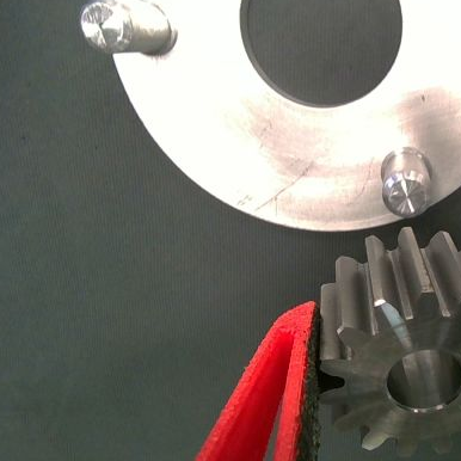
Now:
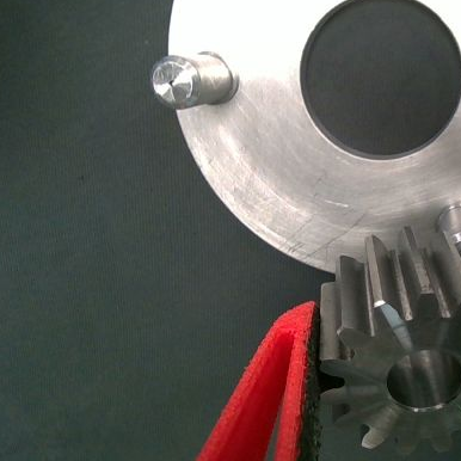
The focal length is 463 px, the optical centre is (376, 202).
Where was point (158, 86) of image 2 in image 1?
[86, 28]
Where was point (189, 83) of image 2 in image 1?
[119, 25]
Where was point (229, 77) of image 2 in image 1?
[167, 25]
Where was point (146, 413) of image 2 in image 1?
[104, 379]
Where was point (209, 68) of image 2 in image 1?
[143, 14]
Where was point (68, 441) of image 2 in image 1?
[26, 411]
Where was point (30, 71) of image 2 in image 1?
out of view
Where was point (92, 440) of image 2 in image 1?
[51, 409]
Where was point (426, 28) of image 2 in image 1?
out of view
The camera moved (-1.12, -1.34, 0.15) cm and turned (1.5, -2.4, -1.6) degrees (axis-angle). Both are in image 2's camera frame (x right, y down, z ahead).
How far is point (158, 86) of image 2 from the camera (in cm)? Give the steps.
In image 1: (86, 28)
Lens distortion: too large to triangulate
Depth ≈ 12.3 cm
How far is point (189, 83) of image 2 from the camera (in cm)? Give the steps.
In image 1: (119, 25)
Lens distortion: small
Corrected for the turn = (119, 25) rotated by (-1.5, 2.4, 1.6) degrees = (151, 36)
Disparity in y = 36 - 83 = -47 px
Pixels from centre = 36 - 202 = -166 px
Depth = (focal length · move down - pixels from centre · move ahead) / disparity = (463 · (-1.34) - (-166) · 0.15) / (-47) = (-620.42 - (-24.9)) / (-47) = -595.52 / (-47) = 12.7 cm
